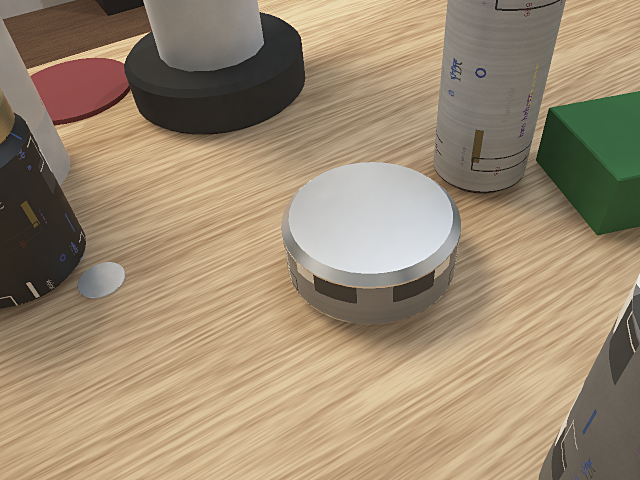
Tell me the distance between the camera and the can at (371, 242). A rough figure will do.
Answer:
25 cm.
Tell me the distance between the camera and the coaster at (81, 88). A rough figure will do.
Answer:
43 cm.
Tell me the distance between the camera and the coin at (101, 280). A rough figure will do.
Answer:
29 cm.
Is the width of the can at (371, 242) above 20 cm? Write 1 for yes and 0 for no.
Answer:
0
